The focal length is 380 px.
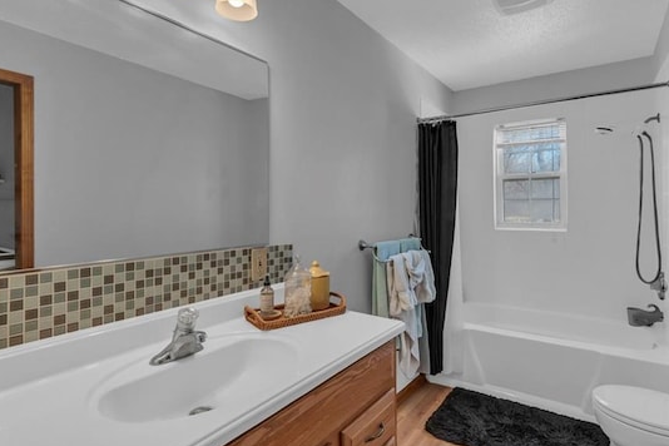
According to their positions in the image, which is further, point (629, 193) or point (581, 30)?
point (629, 193)

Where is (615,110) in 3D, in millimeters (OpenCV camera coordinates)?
(2111, -841, 2728)

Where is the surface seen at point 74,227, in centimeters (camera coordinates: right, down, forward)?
(-70, 1, 105)

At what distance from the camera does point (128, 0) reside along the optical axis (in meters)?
1.14

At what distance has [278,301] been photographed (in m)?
1.49

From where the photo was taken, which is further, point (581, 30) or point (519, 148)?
point (519, 148)

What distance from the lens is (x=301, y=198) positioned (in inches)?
68.6

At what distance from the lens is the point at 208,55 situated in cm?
137

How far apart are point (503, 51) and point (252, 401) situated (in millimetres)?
2712

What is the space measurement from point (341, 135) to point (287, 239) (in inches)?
26.8

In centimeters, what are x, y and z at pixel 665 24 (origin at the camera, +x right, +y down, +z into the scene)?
(190, -114, 206)

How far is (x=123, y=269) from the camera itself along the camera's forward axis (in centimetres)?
113

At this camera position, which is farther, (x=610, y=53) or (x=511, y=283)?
(x=511, y=283)

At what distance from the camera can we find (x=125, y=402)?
2.94 feet

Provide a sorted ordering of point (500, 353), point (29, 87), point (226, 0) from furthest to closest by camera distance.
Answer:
point (500, 353)
point (226, 0)
point (29, 87)

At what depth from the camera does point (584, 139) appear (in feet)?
9.40

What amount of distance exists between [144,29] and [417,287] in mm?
1883

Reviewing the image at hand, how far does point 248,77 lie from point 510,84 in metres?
2.58

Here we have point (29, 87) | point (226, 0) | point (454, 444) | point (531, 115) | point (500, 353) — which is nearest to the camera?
point (29, 87)

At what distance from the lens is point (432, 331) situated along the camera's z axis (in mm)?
2645

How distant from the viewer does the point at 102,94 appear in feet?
3.58

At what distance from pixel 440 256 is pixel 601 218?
4.39ft

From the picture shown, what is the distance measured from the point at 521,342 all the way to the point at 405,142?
1547mm
